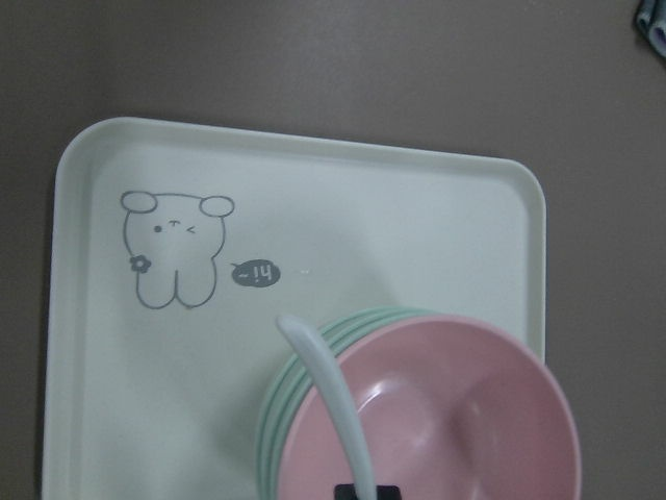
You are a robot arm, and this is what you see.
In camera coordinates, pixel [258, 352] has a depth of 281 mm.
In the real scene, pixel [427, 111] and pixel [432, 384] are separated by 180 mm, point to point.
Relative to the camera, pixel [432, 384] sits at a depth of 280 mm.
